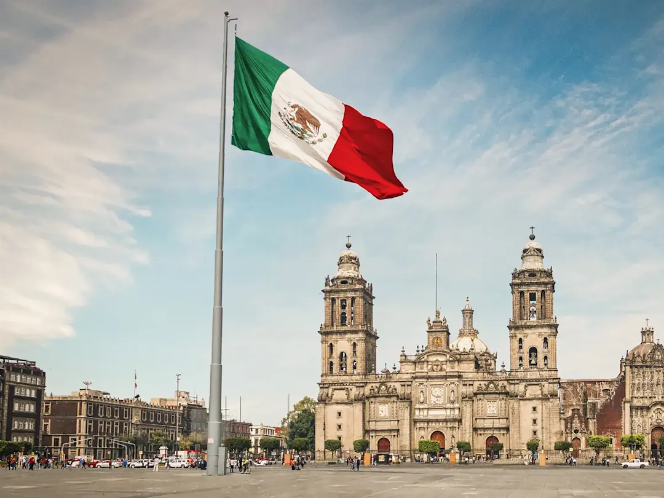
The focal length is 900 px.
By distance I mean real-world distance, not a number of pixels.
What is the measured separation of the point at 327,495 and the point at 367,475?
2916cm

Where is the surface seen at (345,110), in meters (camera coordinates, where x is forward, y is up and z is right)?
(21.91, 3.37, 0.34)

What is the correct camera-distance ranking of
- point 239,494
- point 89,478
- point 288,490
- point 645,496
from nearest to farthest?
point 239,494 < point 288,490 < point 645,496 < point 89,478

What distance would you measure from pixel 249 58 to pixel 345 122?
9.24ft

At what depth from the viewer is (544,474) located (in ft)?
203

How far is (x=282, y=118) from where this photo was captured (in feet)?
71.0

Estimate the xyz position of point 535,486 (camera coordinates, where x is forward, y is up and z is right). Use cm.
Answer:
(4166, -1094, 938)

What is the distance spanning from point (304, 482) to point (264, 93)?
1969cm

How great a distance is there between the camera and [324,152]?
21625mm

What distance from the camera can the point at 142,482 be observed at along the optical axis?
31.2 metres

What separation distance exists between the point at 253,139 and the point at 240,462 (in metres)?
46.1

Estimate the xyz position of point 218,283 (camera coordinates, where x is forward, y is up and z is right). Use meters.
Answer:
(20.59, -0.79, -2.59)

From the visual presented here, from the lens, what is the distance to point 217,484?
2041 centimetres

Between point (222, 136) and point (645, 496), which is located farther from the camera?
point (645, 496)

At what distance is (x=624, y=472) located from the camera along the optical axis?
223ft

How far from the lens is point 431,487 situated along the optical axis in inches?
1460

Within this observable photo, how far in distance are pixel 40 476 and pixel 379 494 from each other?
791 inches

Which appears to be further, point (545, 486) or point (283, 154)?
point (545, 486)

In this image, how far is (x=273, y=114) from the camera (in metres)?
21.7

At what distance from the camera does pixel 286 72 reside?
71.2 ft

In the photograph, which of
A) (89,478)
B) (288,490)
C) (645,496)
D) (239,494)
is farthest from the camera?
(89,478)

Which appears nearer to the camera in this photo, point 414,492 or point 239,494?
point 239,494

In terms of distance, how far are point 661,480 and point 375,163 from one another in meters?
34.3
